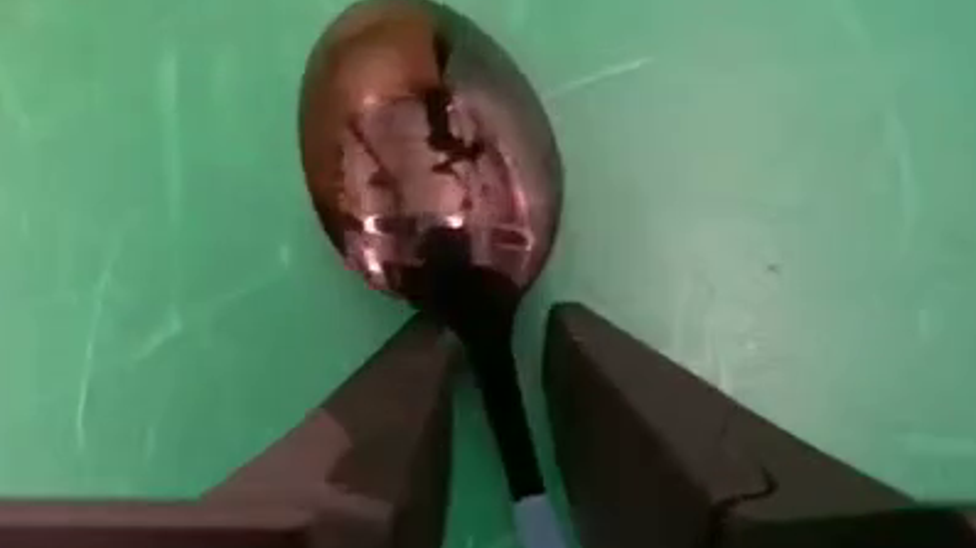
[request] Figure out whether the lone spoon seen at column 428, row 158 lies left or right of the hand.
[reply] left
